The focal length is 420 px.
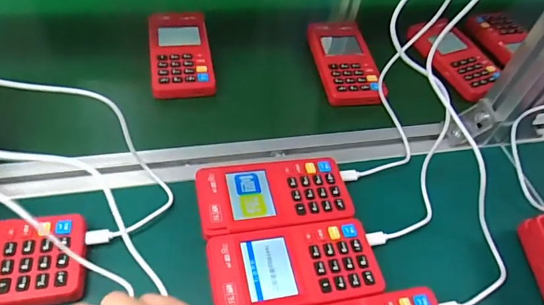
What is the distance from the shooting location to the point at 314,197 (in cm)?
38.0

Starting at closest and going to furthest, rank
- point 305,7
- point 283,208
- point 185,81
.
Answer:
point 283,208 → point 185,81 → point 305,7

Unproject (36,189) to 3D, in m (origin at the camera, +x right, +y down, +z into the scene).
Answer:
(-0.210, 0.033, 0.376)

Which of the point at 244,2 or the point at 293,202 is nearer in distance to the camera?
the point at 293,202

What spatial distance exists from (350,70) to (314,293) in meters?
0.284

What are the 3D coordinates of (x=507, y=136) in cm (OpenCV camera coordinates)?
(25.7, -1.8, 45.9)

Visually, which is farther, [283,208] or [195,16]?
[195,16]

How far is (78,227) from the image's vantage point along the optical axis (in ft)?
1.115

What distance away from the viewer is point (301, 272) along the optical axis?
1.092 feet

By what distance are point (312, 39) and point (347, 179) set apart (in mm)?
227

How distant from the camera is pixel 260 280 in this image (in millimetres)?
327

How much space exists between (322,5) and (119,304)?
78.4 cm

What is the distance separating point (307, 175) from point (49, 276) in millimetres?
225

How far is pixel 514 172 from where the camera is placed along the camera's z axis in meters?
0.442

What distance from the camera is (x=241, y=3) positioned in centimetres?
96.4

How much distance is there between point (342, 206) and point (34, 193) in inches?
10.77

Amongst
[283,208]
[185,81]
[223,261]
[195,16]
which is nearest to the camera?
[223,261]

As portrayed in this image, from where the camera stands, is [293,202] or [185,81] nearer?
[293,202]

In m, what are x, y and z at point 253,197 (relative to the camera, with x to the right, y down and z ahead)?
(-0.016, 0.040, 0.374)

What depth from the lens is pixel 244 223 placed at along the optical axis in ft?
1.161

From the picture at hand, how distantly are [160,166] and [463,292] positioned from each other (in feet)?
0.964

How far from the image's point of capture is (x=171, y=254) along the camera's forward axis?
36.1 centimetres

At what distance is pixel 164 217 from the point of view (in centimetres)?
37.6
